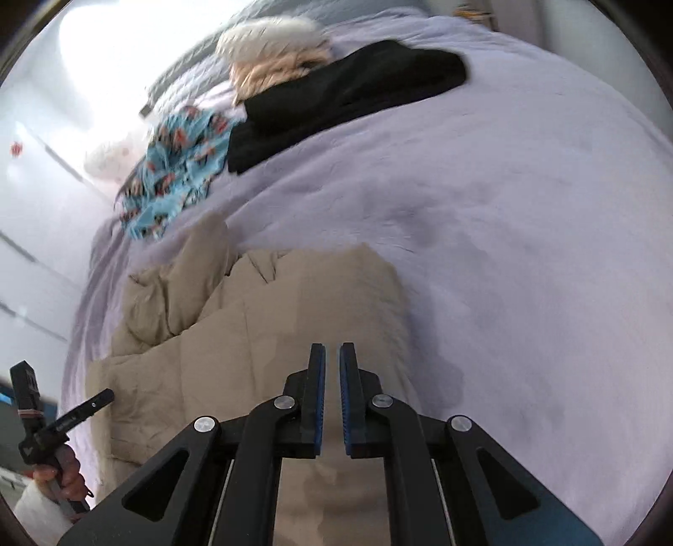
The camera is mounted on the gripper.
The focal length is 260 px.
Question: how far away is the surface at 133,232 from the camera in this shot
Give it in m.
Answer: 0.451 meters

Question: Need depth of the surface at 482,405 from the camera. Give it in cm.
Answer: 13.6 centimeters

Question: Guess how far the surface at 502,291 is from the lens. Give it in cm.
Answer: 16.2 centimeters

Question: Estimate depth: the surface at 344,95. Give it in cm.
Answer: 34.2 centimeters

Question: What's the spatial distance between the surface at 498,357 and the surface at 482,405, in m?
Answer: 0.034 meters

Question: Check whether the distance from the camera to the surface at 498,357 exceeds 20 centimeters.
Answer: No

